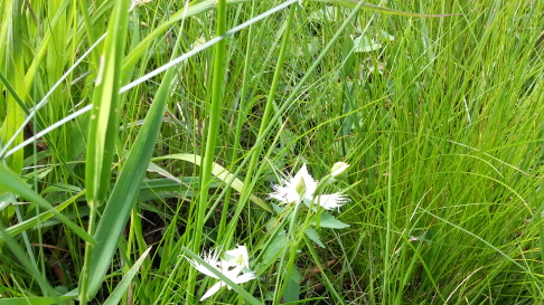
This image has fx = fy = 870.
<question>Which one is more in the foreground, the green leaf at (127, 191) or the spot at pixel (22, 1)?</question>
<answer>The nearer one is the green leaf at (127, 191).</answer>
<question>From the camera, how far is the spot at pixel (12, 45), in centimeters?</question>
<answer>The spot at pixel (12, 45) sits about 60 centimetres away.</answer>
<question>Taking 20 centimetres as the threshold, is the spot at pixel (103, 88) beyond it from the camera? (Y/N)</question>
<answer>Y</answer>
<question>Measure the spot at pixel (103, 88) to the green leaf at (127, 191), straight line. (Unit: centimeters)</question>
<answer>Approximately 7 centimetres.</answer>
